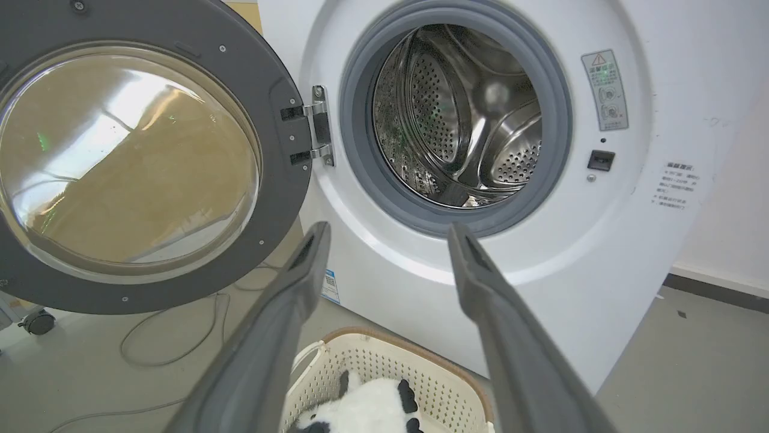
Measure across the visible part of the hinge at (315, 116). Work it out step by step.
Real size ≈ 11.9 cm
Edges: (312, 87), (321, 157)
Size in pixels = √((321 - 312)² + (157 - 87)²) = 71 px
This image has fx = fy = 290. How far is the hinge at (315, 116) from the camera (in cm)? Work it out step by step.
Distance from the camera = focal length × real size / size in pixels = 290 × 11.9 / 71 = 48.6 cm
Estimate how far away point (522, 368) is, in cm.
6.0
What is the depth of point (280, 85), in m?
0.436
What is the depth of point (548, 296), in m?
0.413
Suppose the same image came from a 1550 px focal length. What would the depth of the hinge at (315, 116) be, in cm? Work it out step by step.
Distance from the camera = focal length × real size / size in pixels = 1550 × 11.9 / 71 = 259.8 cm
